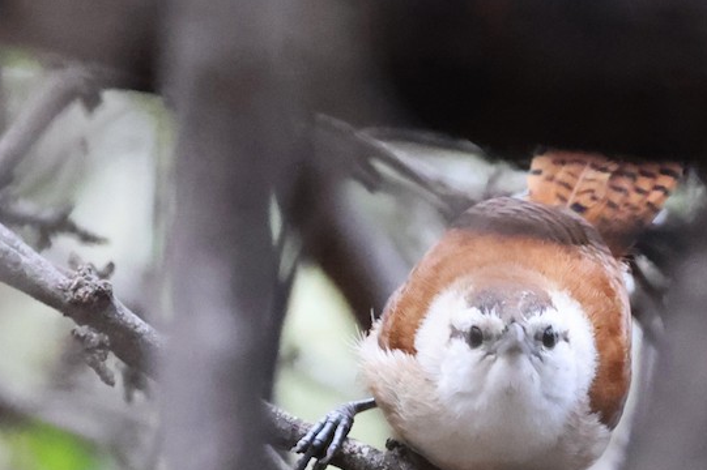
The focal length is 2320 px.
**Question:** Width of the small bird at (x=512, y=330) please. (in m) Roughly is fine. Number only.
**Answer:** 0.05

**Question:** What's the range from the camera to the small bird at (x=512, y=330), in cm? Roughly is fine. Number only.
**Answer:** 46

